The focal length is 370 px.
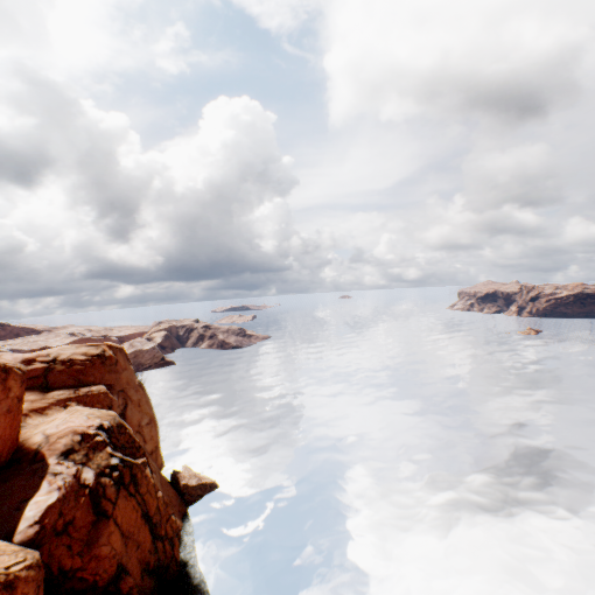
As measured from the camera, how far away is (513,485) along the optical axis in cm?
4616

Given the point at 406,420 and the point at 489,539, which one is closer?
the point at 489,539

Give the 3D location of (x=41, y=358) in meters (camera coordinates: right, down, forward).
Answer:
(-30.83, 7.33, 46.32)

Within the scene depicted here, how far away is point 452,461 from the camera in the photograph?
173 feet

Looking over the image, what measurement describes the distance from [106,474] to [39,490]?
4.90 meters

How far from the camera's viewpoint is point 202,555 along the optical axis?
3906cm

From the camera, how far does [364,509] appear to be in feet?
145

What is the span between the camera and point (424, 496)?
45595 millimetres

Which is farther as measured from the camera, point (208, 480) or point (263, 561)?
point (208, 480)

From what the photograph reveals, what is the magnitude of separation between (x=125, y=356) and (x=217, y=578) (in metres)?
33.1

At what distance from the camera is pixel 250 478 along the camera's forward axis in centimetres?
5264

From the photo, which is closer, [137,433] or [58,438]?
[58,438]

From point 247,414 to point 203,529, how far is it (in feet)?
111

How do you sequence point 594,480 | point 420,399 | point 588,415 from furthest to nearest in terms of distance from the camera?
point 420,399
point 588,415
point 594,480

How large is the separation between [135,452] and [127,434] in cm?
177

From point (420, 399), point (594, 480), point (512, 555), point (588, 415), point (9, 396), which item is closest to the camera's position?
point (9, 396)

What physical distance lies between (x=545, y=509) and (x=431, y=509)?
12113 millimetres

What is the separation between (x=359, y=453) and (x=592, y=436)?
3507cm

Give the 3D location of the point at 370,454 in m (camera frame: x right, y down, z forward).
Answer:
(10.92, 23.23, 56.69)

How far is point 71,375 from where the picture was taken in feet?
154

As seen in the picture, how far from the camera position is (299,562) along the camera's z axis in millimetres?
37048

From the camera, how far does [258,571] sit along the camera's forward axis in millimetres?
36497

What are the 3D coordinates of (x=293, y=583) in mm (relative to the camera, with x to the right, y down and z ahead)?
(-294, 25320, 34691)
